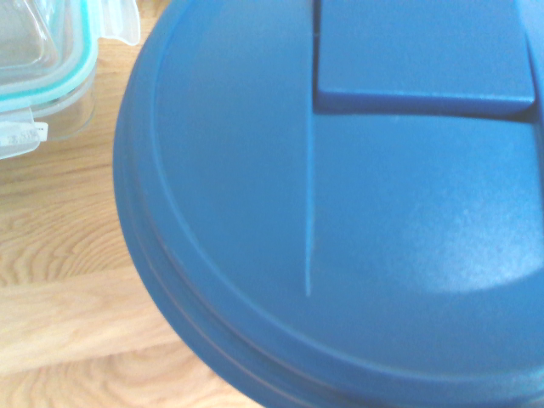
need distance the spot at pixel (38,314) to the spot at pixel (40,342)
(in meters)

Roughly 0.017 meters.

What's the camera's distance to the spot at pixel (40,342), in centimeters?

Estimated at 29.8 centimeters.

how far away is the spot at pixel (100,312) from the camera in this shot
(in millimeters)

It's about 308 millimeters away.

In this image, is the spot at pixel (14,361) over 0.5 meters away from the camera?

No.

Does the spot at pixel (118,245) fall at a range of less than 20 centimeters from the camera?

No.

